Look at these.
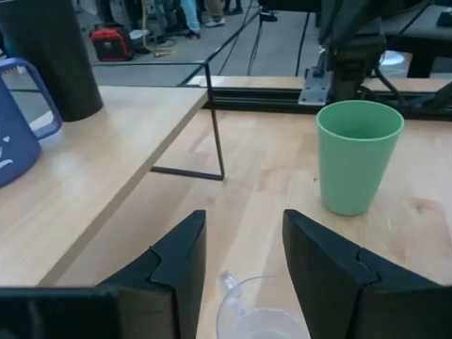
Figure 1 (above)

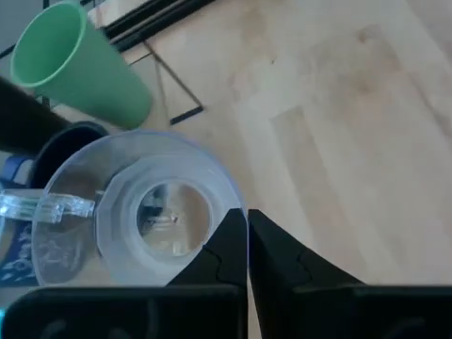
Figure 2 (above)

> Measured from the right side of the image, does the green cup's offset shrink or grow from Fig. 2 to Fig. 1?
Shrink.
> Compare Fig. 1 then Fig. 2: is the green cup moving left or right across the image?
Left.
